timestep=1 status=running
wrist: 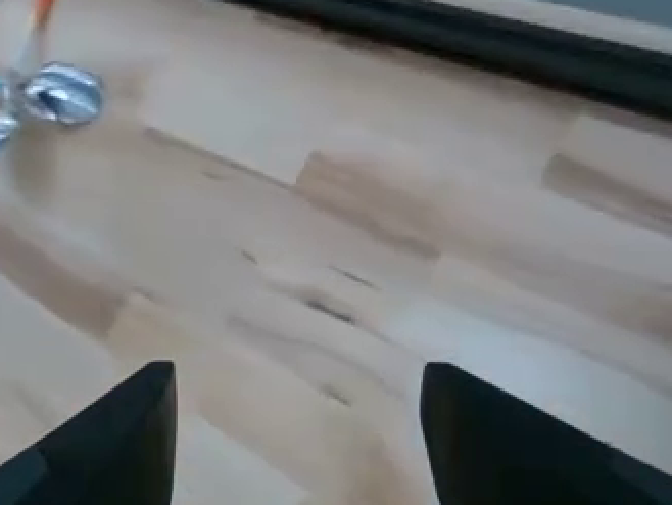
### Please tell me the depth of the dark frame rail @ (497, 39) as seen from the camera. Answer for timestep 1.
about 34.9 cm

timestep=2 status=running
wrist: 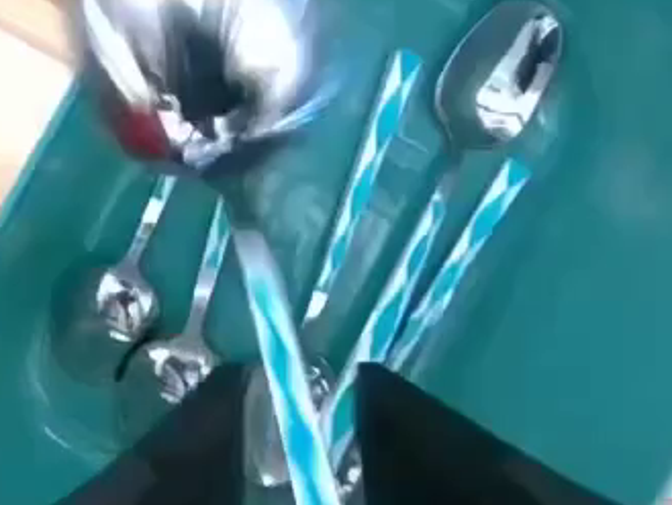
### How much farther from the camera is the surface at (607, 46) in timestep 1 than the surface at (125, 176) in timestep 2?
8.1 cm

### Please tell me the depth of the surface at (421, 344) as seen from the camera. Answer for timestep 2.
about 27.9 cm

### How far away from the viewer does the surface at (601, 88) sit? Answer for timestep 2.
about 26.8 cm

